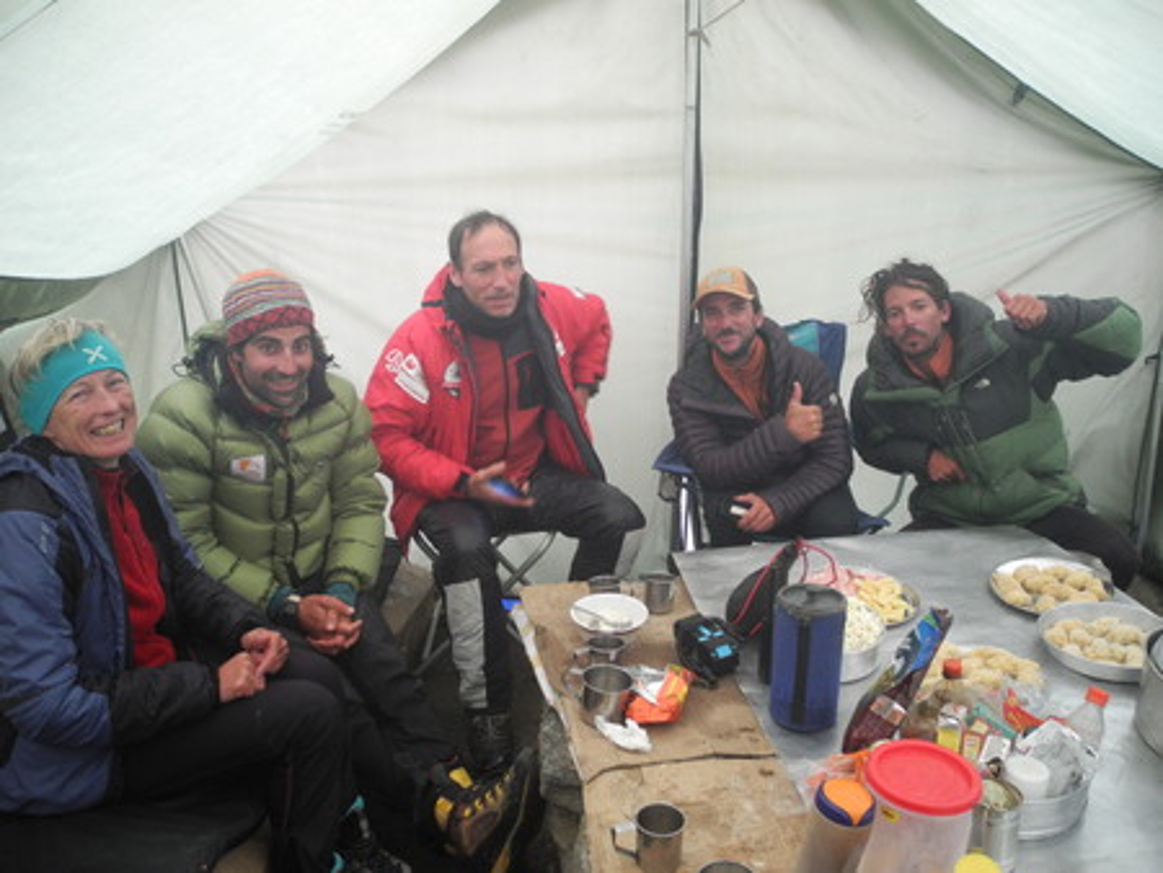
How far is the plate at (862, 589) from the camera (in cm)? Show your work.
Opposite edges: (803, 581), (918, 608)
Real size ~ 24.5 cm
Size in pixels = sqrt((918 - 803)**2 + (608 - 581)**2) = 118 px
Focal length ~ 940 px
Depth = focal length * real size / size in pixels = 940 * 24.5 / 118 = 195.2 cm
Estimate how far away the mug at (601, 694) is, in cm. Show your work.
Opposite edges: (568, 683), (633, 683)
Real size ~ 10.7 cm
Size in pixels = 633 - 568 = 65 px
Depth = focal length * real size / size in pixels = 940 * 10.7 / 65 = 154.7 cm
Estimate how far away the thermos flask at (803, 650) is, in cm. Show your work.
Opposite edges: (812, 584), (798, 734)
Real size ~ 24.3 cm
Size in pixels = sqrt((812 - 798)**2 + (734 - 584)**2) = 151 px
Depth = focal length * real size / size in pixels = 940 * 24.3 / 151 = 151.3 cm
